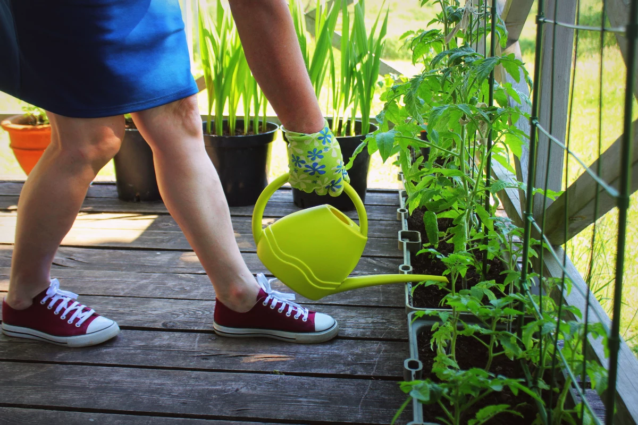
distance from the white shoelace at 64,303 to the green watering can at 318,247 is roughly two feet
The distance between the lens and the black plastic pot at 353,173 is nine feet.
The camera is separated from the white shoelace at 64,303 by six feet.
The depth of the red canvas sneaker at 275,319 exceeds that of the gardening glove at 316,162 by one foot.
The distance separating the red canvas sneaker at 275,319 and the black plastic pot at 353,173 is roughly three feet.
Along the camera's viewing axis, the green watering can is five feet out.
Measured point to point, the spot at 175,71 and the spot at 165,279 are two feet apart.
